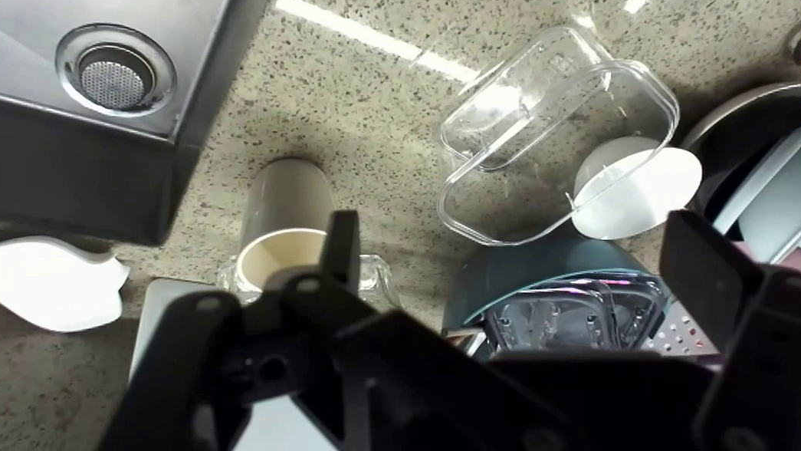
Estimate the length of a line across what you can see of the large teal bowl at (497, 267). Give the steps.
Actual size ≈ 18.3 cm
Opposite edges: (449, 292), (616, 244)
Size in pixels = sqrt((616 - 449)^2 + (292 - 244)^2) = 174 px
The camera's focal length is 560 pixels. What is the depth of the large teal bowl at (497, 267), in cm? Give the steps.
Distance = focal length * actual size / size in pixels = 560 * 18.3 / 174 = 58.9 cm
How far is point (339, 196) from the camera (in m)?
0.54
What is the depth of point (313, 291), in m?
0.11
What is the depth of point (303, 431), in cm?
52.5
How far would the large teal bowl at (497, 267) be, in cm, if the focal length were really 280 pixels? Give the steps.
Distance = focal length * actual size / size in pixels = 280 * 18.3 / 174 = 29.4 cm
